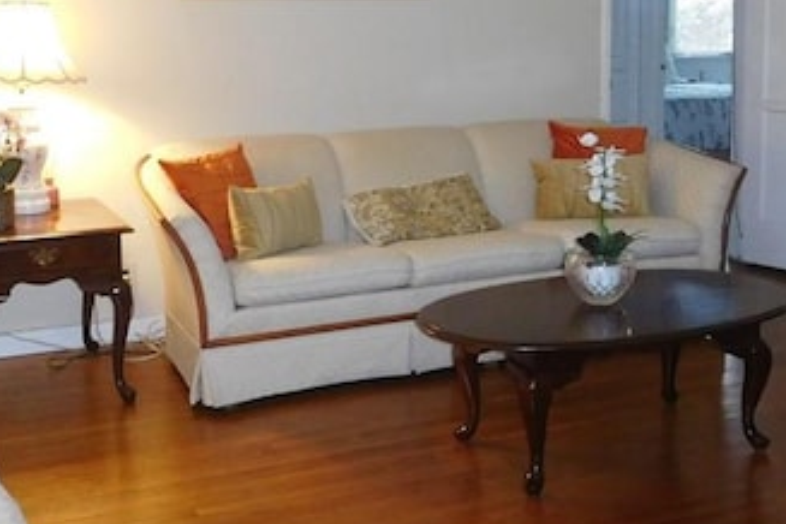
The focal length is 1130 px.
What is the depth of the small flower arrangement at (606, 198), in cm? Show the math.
Opposite edges: (597, 134), (592, 263)
Actual span ≈ 38.7 cm
Apparent span = √((597 - 592)² + (263 - 134)²) = 129 px
Distance = focal length × actual span / apparent span = 1130 × 38.7 / 129 = 339.0 cm
